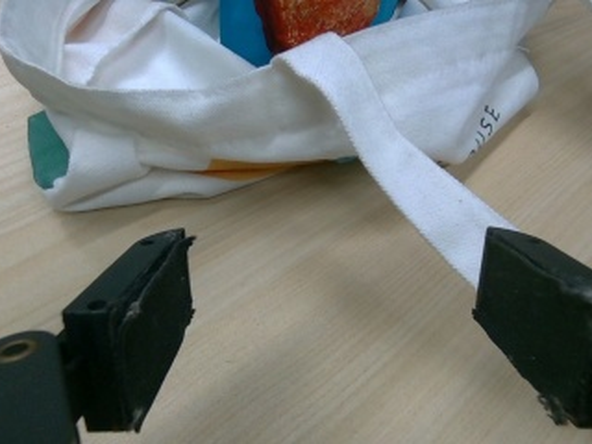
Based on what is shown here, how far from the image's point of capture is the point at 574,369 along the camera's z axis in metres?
0.07

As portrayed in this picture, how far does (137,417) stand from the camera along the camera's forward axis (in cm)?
6.9

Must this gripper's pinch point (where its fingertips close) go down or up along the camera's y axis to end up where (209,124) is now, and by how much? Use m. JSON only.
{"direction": "up", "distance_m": 0.043}

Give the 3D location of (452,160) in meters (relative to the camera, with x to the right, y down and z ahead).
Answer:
(0.072, -0.029, 0.184)

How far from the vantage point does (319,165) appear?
0.21 m

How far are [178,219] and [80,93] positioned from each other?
61mm

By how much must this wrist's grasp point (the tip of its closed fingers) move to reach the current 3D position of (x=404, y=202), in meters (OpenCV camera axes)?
(0.023, -0.013, 0.017)

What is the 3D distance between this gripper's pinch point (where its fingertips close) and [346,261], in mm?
61

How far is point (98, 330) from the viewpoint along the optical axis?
6.4 cm

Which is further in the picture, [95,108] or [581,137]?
[581,137]

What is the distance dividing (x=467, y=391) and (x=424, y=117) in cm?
10.7

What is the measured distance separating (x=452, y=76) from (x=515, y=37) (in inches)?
2.08

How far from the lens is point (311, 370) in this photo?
0.14 meters

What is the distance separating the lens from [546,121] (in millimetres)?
252

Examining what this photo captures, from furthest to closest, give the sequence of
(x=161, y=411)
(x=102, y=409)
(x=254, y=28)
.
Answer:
(x=254, y=28)
(x=161, y=411)
(x=102, y=409)

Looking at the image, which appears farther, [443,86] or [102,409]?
[443,86]

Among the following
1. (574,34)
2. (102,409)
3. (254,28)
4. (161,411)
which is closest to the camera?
(102,409)

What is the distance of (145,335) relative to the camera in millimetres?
73

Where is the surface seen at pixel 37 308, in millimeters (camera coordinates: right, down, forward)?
(-94, 31, 146)

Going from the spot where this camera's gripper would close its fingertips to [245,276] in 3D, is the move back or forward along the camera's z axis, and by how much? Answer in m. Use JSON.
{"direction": "forward", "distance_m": 0.049}

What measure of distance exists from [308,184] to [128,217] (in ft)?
0.27

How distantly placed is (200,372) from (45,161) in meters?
0.11

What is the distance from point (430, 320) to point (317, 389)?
5.4cm

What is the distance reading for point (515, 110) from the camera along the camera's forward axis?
0.22 meters

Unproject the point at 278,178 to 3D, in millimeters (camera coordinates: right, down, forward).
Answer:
(-8, -21, 197)

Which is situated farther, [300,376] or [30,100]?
[30,100]

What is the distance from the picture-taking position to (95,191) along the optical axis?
0.534 ft
